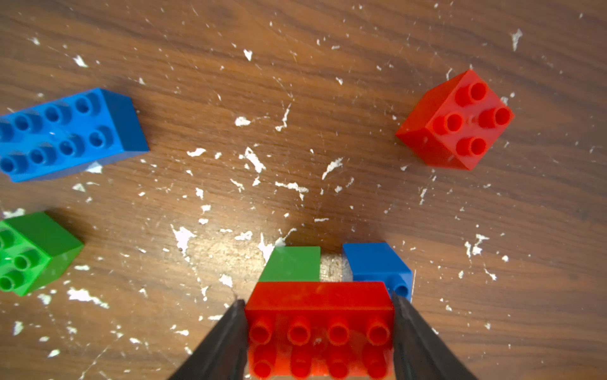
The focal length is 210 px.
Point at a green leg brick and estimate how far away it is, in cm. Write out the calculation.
Pixel: (294, 263)
Endpoints: (266, 264), (319, 264)
Span in pixels = 319 − 266 = 53 px
True span ≈ 3.1 cm
Distance = focal length × true span / span in pixels = 210 × 3.1 / 53 = 12.3 cm
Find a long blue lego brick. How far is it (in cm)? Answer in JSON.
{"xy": [371, 263], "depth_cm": 12.1}
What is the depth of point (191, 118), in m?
0.131
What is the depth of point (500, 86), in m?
0.135
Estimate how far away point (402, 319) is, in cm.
8.0
